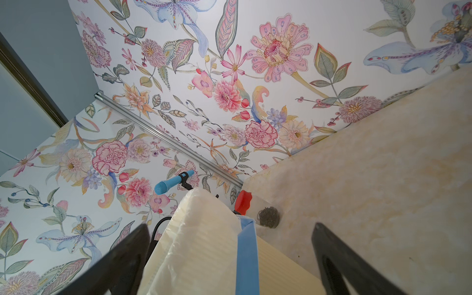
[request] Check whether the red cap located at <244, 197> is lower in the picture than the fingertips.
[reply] no
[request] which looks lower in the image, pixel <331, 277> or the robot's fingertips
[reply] pixel <331, 277>
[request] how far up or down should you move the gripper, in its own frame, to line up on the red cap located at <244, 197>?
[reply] down 291 mm
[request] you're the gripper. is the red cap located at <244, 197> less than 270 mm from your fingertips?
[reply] no
